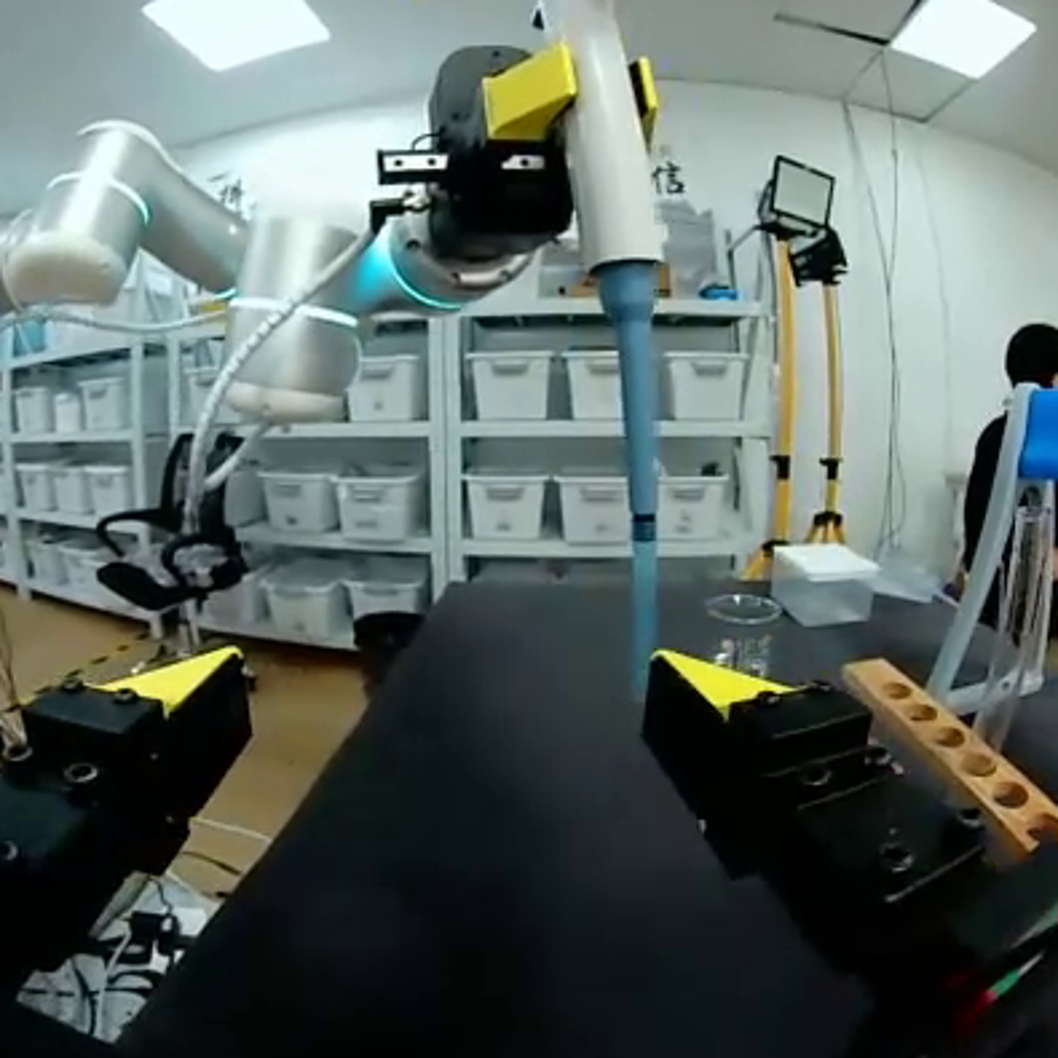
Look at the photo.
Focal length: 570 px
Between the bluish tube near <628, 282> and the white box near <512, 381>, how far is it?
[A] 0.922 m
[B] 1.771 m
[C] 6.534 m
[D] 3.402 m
B
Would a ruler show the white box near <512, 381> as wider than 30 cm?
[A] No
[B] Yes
A
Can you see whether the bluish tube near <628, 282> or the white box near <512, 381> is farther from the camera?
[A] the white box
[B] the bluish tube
A
